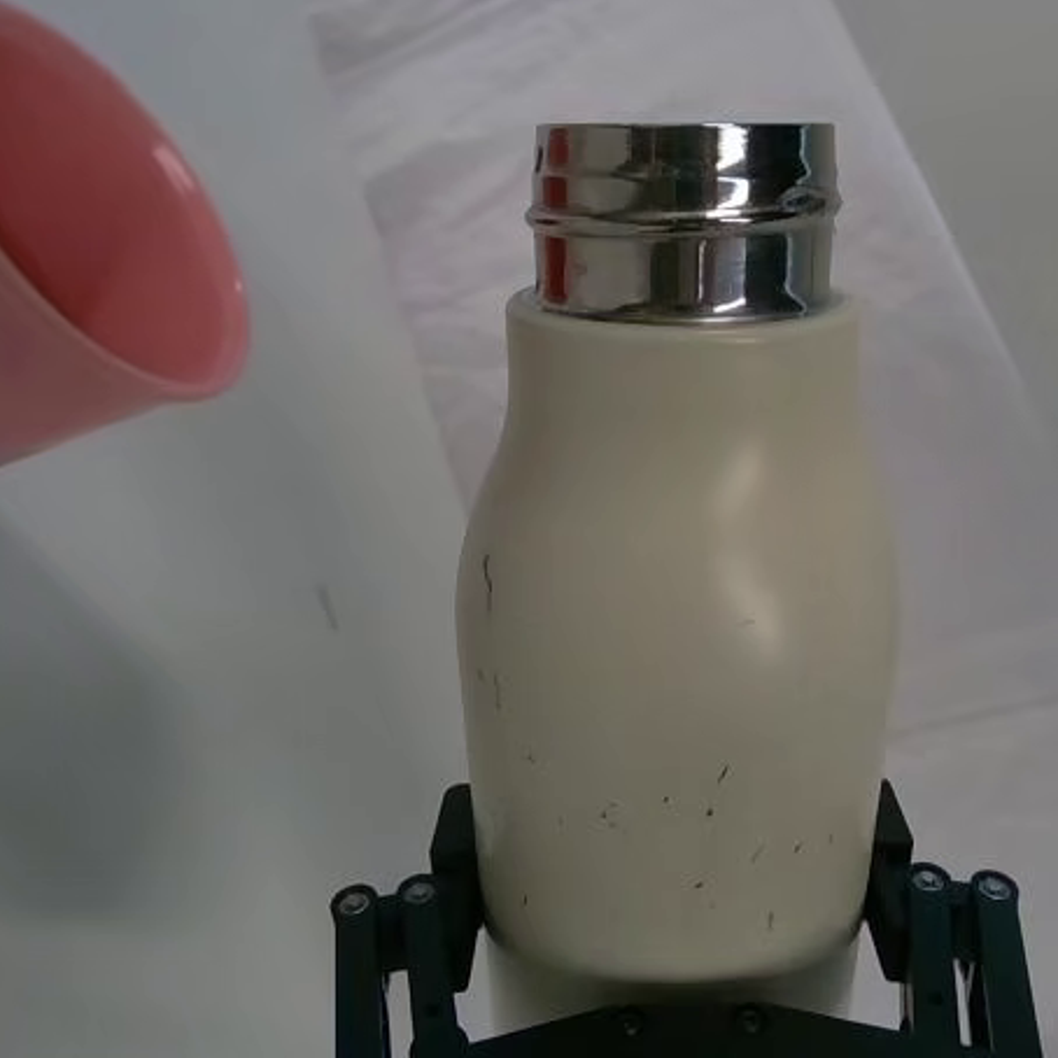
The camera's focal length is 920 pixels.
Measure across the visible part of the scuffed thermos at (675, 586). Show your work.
Real span ≈ 11.8 cm
Edge pixels: (675, 124), (675, 982)
Apparent span = 982 - 124 = 858 px
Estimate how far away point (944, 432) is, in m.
0.506
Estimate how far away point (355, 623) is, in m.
0.343
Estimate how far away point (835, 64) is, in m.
0.561
